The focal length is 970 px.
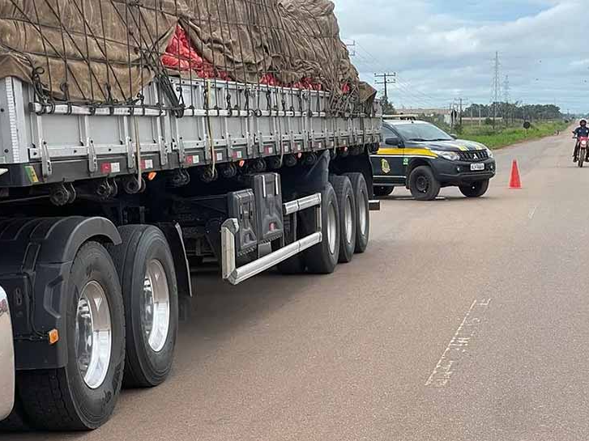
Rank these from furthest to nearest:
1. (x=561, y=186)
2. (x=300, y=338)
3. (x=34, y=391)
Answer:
1. (x=561, y=186)
2. (x=300, y=338)
3. (x=34, y=391)

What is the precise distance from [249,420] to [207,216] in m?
2.89

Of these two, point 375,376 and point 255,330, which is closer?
point 375,376

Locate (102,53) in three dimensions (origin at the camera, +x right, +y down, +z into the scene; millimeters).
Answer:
(-1130, -987, 5752)

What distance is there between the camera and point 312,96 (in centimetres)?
1075

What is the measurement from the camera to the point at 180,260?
735cm

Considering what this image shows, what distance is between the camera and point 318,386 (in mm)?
6377

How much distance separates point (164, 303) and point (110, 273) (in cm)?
105

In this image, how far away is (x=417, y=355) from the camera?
7190 millimetres

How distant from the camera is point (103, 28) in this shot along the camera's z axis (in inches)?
232

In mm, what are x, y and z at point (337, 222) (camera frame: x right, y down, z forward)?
(522, 20, 11845)

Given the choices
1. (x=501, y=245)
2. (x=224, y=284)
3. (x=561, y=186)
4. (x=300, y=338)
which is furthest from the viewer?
(x=561, y=186)

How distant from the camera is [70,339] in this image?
519cm

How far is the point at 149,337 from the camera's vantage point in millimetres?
6508

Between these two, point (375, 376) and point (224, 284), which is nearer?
point (375, 376)

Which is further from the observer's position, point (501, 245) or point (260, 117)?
point (501, 245)

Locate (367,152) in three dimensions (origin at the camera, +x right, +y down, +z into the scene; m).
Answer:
(1.07, -1.00, 14.31)

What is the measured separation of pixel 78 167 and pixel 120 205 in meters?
1.57

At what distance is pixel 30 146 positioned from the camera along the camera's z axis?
4.73 meters

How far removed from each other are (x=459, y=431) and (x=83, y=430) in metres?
2.11

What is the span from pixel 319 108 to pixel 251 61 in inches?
101

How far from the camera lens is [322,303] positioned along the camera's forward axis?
31.2ft

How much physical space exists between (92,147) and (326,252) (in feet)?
19.8
